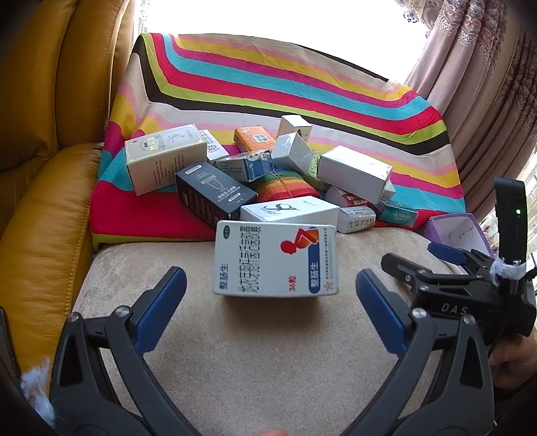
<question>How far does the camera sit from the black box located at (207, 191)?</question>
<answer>Somewhere near 18.9 cm.</answer>
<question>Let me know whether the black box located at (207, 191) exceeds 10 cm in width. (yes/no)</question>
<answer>No</answer>
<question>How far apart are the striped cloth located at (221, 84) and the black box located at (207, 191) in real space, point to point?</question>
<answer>I get 40.3 cm.</answer>
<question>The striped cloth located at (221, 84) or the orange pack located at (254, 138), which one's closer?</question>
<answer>Looks like the orange pack.</answer>
